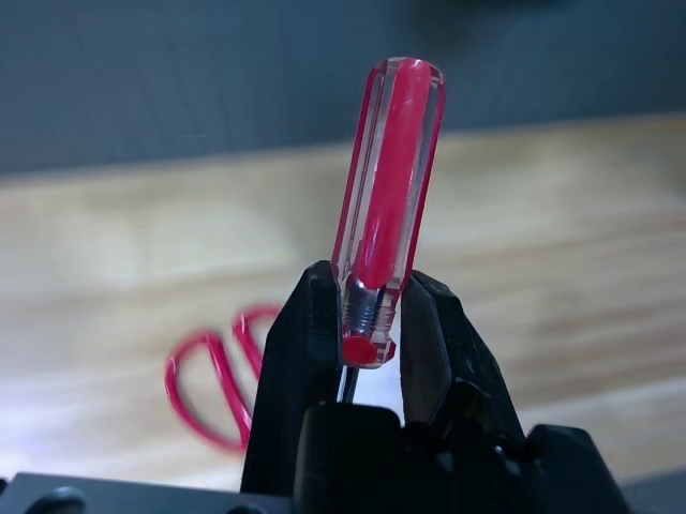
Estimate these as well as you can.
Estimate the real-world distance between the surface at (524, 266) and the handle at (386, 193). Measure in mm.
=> Roughly 249 mm.
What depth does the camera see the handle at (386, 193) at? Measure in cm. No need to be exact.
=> Roughly 12 cm.
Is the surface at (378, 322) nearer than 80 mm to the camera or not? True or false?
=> False.
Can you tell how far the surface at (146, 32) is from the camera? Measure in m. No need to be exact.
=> Roughly 0.24 m.
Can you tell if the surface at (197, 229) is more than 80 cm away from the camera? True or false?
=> False.
